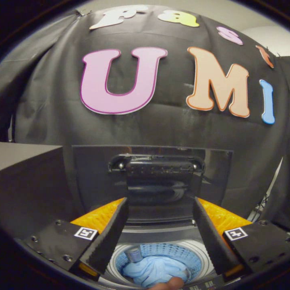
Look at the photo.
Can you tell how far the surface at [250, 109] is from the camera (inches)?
Roughly 16.6 in.
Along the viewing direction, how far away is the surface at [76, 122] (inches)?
Roughly 17.0 in.
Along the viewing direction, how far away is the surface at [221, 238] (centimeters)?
Roughly 5.4 cm.
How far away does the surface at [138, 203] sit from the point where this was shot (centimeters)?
Roughly 27.4 cm.
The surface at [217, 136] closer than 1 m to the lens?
Yes.
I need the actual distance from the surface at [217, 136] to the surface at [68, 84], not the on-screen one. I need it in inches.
Roughly 24.8 in.
